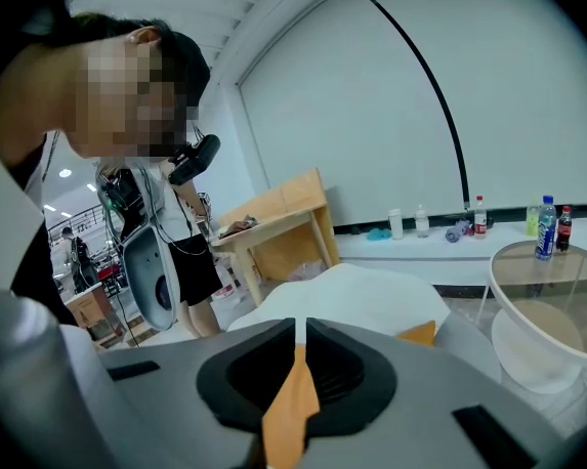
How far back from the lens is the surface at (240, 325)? 56.4 cm
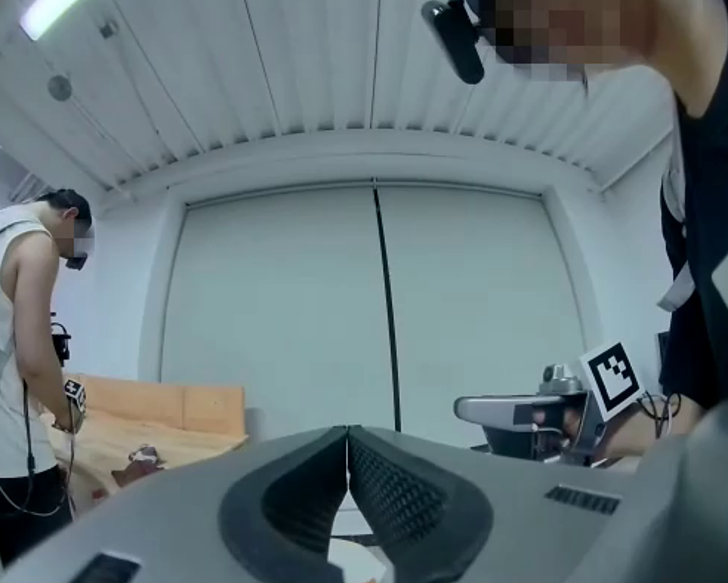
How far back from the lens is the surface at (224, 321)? 140.0 cm
